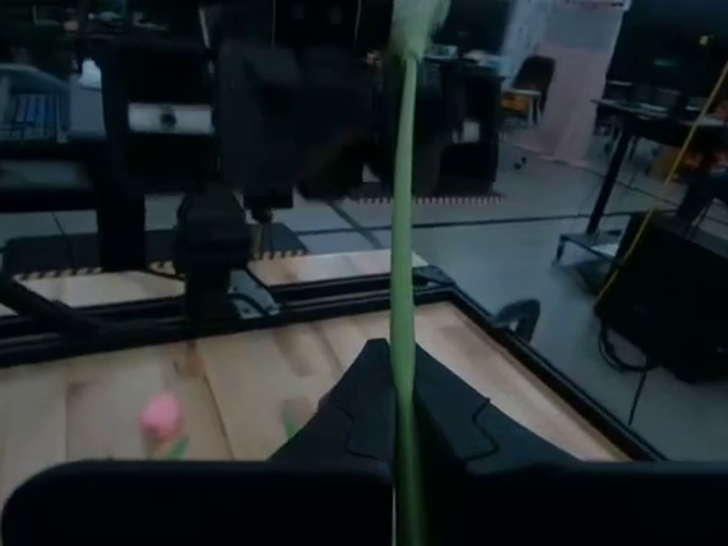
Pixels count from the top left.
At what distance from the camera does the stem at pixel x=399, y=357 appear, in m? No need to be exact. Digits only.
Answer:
0.09
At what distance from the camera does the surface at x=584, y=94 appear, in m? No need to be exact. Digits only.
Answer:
4.86
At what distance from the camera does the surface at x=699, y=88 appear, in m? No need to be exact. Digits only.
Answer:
2.33
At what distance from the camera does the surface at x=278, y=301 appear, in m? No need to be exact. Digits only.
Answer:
0.65
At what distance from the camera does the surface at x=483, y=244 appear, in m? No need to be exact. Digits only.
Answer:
3.08
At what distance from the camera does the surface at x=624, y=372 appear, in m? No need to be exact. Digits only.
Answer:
2.09
